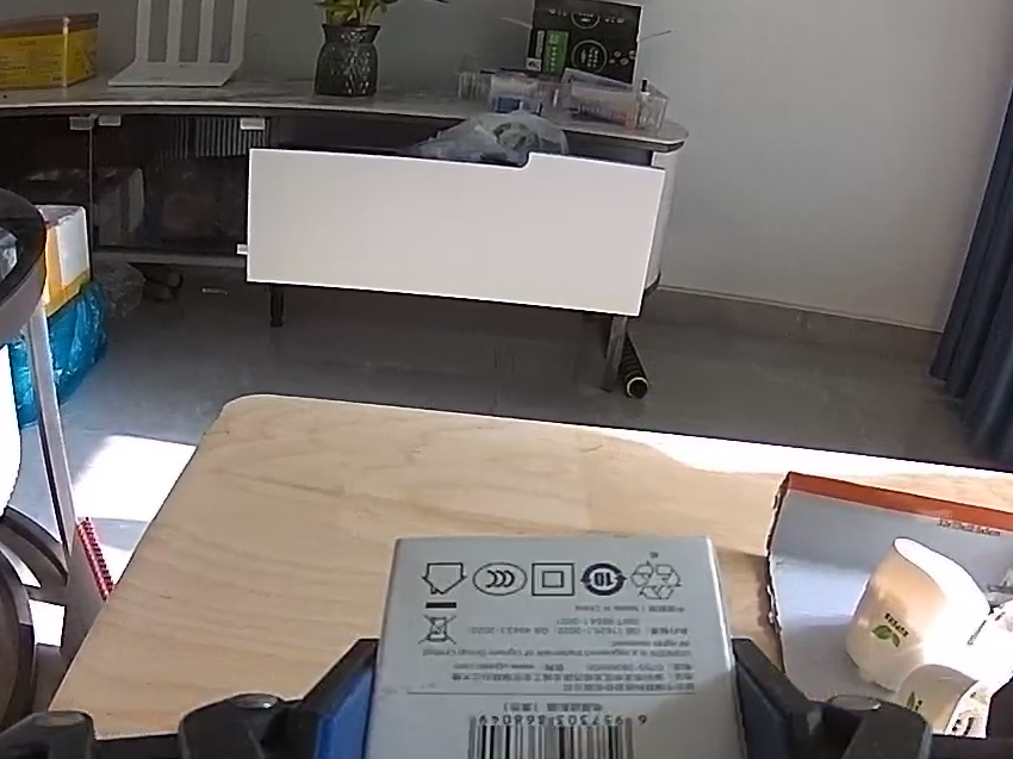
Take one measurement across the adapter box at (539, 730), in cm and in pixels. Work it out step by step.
True size ~ 4.9 cm
Endpoints: (367, 735), (740, 726)
Size in pixels = sqrt((740 - 367)**2 + (735 - 726)**2) = 373 px
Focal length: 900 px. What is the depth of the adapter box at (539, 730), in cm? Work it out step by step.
Distance = focal length * true size / size in pixels = 900 * 4.9 / 373 = 11.8 cm
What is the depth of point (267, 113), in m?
1.088
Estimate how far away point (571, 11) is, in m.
1.254
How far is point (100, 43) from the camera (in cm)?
121.5
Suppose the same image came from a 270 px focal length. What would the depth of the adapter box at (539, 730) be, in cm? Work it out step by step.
Distance = focal length * true size / size in pixels = 270 * 4.9 / 373 = 3.5 cm
